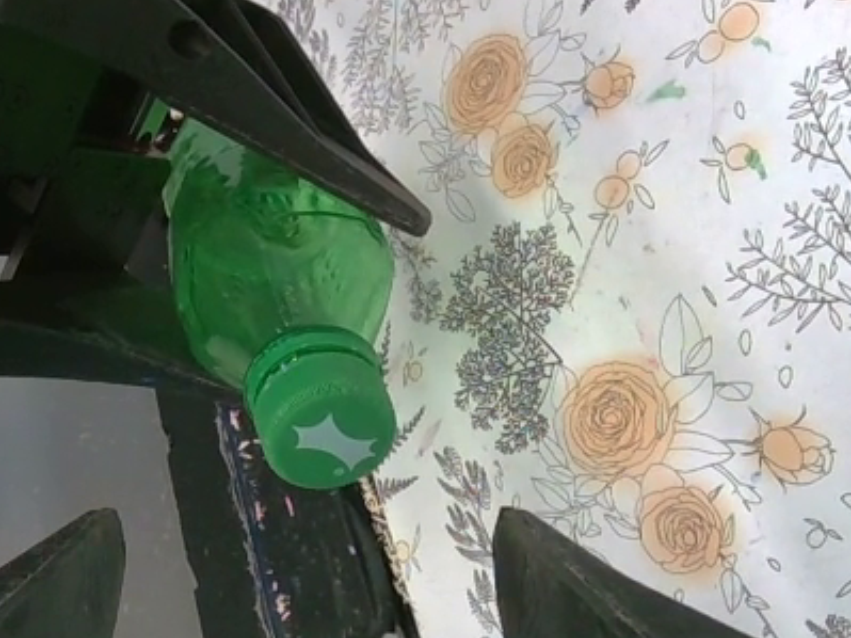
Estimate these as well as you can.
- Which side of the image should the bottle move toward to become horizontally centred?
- Right.
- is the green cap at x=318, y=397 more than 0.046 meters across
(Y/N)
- N.
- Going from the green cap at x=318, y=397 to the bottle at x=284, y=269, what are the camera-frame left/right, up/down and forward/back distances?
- 0.008 meters to the left, 0.031 meters up, 0.027 meters forward.
